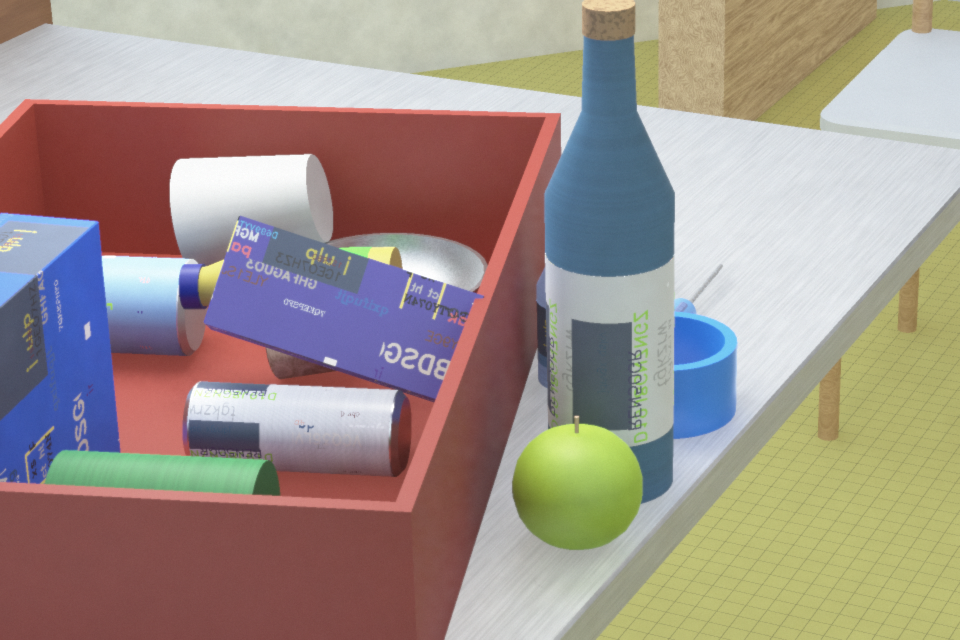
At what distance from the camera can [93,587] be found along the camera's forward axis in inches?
49.87

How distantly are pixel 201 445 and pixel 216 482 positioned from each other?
0.20 meters

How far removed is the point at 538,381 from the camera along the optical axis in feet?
5.35

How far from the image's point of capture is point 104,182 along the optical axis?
5.996 ft

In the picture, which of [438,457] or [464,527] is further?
[464,527]

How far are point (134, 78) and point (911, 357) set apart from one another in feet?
5.35

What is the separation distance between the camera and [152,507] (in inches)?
48.88

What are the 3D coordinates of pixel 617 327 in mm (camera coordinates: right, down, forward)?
(80, 4, 1421)

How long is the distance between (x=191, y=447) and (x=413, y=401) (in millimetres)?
171

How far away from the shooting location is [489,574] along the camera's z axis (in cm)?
140.0

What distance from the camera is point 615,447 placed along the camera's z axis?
1.40m

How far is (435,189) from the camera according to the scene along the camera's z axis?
1.79 m

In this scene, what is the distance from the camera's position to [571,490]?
1.38m

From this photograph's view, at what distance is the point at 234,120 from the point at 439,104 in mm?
391

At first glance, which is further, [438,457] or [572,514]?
[572,514]

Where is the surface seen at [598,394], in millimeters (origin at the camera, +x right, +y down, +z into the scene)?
(69, 44, 1440)

